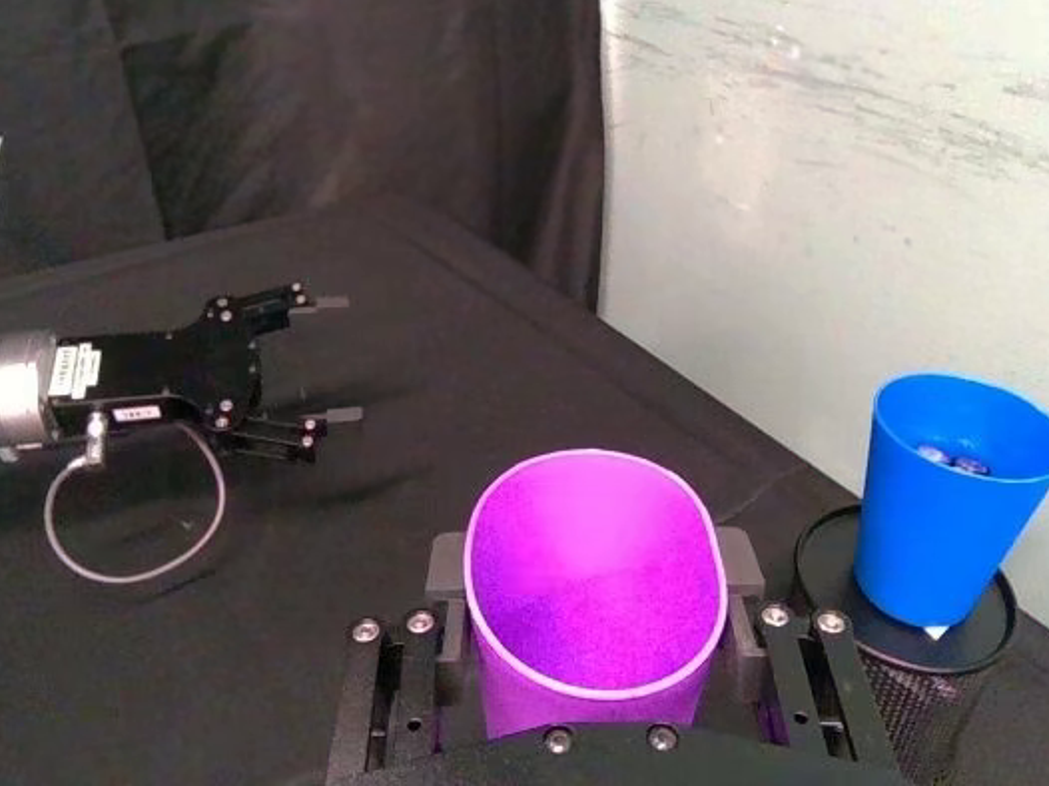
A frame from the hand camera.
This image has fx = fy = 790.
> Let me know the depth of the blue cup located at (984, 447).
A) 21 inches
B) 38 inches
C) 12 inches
C
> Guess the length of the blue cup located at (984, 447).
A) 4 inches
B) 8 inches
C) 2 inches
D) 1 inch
A
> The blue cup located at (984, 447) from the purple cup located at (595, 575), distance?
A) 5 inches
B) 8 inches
B
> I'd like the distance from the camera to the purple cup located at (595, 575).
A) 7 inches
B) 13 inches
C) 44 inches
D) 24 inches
A
